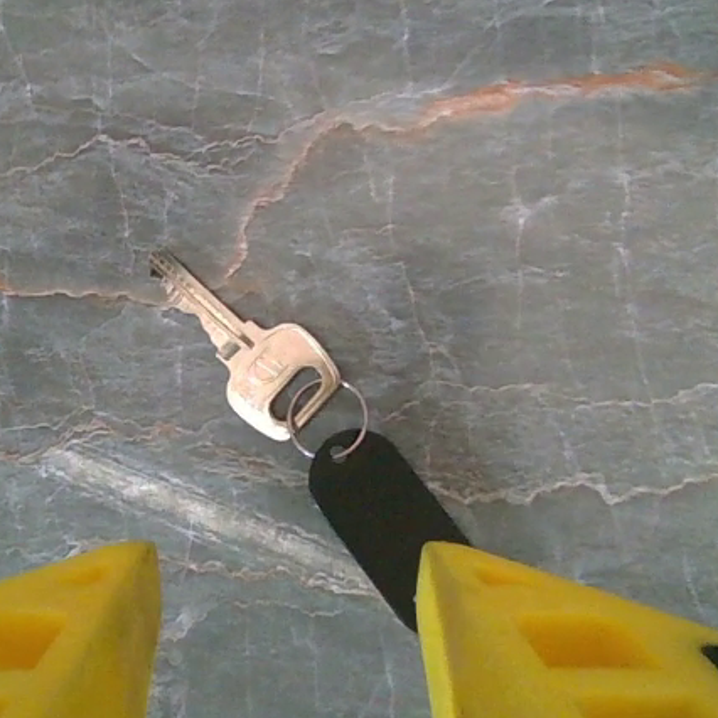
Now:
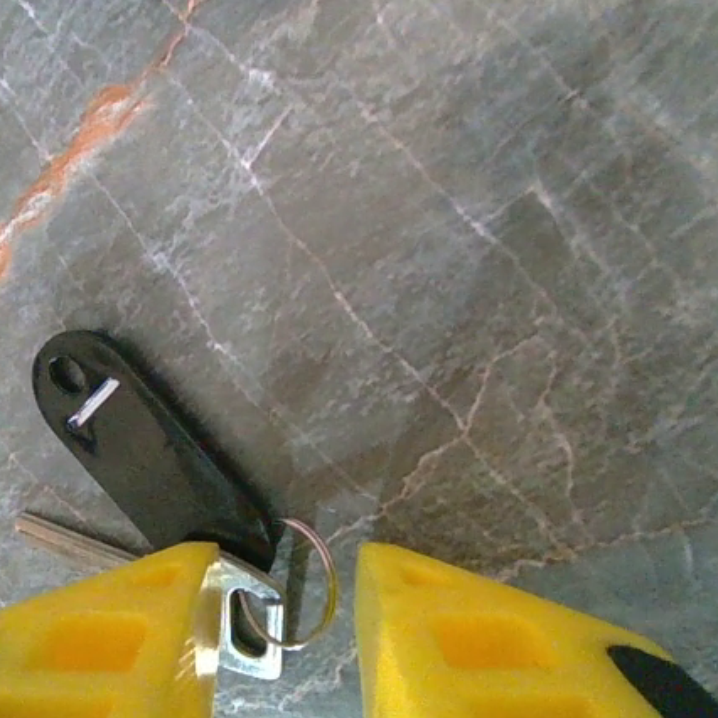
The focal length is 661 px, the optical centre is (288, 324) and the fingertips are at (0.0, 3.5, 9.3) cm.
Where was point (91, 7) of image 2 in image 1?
[698, 17]
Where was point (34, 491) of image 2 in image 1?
[387, 259]
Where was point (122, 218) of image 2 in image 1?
[617, 138]
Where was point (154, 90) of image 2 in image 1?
[700, 86]
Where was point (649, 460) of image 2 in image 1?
out of view
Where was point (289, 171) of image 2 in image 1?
out of view
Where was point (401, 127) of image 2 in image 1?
out of view
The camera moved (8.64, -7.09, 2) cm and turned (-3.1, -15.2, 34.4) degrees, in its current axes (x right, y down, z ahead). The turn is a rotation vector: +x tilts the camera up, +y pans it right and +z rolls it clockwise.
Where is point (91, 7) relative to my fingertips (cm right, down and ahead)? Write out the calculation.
Match in image 1: (698, 17)
Lens distortion: small
With the camera's turn undone = (698, 17) rotated by (3.1, 15.2, -34.4) degrees = (661, -367)
Disparity in x = 661 - 91 = 570 px
Pixels from centre = 661 - 288 = 373 px
Depth = (focal length * move right - pixels from centre * move ahead) / disparity = (661 * 8.64 - 373 * 2) / 570 = (5711.04 - 746) / 570 = 4965.04 / 570 = 8.7 cm
Right of the camera = (x - centre x) * depth / focal length = (91 - 288) * 8.7 / 661 = -2.6 cm
Down from the camera = (y - centre y) * depth / focal length = (7 - 324) * 8.7 / 661 = -4.2 cm
From the fingertips = (right, down, depth) - fingertips = (-2.6, -4.2, 8.7) - (0.0, 3.5, 9.3) = (-2.6, -7.7, -0.6) cm
If I closed now, would that point be between the fingertips? no
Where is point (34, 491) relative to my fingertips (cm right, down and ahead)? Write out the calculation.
Match in image 1: (387, 259)
Lens distortion: small
With the camera's turn undone = (387, 259) rotated by (3.1, 15.2, -34.4) degrees = (497, 117)
Disparity in x = 497 - 34 = 463 px
Pixels from centre = 497 - 288 = 209 px
Depth = (focal length * move right - pixels from centre * move ahead) / disparity = (661 * 8.64 - 209 * 2) / 463 = (5711.04 - 418) / 463 = 5293.04 / 463 = 11.4 cm
Right of the camera = (x - centre x) * depth / focal length = (34 - 288) * 11.4 / 661 = -4.4 cm
Down from the camera = (y - centre y) * depth / focal length = (491 - 324) * 11.4 / 661 = 2.9 cm
From the fingertips = (right, down, depth) - fingertips = (-4.4, 2.9, 11.4) - (0.0, 3.5, 9.3) = (-4.4, -0.6, 2.1) cm
If I closed now, would that point be between the fingertips? no
